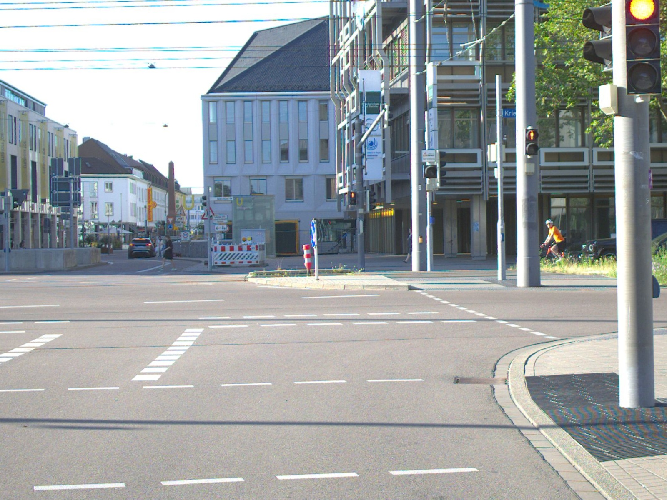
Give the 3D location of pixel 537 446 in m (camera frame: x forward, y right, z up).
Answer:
(9.71, 1.39, -1.33)

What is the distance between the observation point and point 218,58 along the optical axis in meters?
37.0

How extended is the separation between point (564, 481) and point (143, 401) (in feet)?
15.7

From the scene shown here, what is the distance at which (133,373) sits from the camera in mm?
14318

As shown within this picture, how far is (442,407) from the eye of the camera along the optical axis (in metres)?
11.7

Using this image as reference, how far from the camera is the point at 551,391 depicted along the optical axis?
12.9 metres

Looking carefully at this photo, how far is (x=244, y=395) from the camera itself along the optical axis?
12602 mm

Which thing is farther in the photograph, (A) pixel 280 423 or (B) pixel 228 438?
(A) pixel 280 423

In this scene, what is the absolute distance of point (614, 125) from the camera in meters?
72.9

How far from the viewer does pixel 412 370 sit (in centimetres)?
1460

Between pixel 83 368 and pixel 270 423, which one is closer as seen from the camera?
pixel 270 423

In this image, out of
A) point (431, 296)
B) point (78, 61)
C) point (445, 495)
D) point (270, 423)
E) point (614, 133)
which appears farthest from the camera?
point (614, 133)

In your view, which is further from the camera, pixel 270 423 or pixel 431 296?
pixel 431 296

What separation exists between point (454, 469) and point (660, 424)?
239 cm

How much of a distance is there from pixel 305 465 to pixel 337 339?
31.0 ft

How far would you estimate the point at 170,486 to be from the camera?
27.3 feet

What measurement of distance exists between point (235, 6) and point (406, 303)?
1170 centimetres

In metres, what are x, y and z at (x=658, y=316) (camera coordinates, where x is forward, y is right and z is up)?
(22.61, 5.15, -1.04)

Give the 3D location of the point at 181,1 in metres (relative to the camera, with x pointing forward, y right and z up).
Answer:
(34.16, -3.63, 5.89)

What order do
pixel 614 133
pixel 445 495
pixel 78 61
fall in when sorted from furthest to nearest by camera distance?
pixel 614 133 → pixel 78 61 → pixel 445 495

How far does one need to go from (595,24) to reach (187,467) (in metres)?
51.0

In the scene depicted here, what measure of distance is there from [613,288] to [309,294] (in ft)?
20.0

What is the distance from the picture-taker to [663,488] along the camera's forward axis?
8142 millimetres
